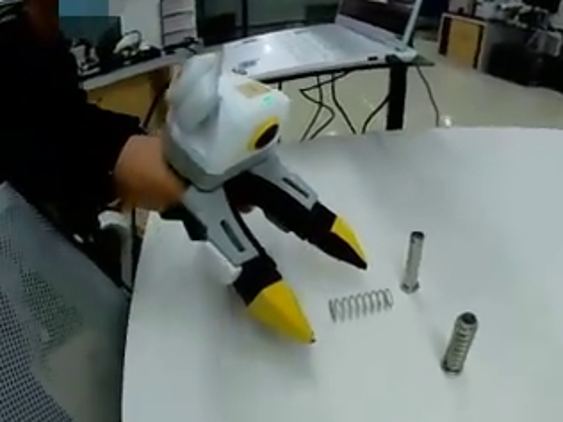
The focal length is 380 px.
<question>Estimate depth: the spot at (152, 63). Measure in cm.</question>
<answer>around 186.8 cm</answer>
<question>Find the difference in distance from the camera, the spot at (506, 228) versus the spot at (243, 257). Measure in cm.</question>
<answer>around 12.2 cm</answer>
<question>Which is nearer to the camera, would you say: the spot at (127, 316) or the spot at (387, 387)?</question>
<answer>the spot at (387, 387)</answer>
<question>Depth reading at the spot at (344, 20)? Measure in cm.</question>
<answer>around 69.6 cm</answer>
<question>The spot at (344, 20) to the spot at (127, 316), how far? Measure in cm.</question>
<answer>around 65.2 cm</answer>
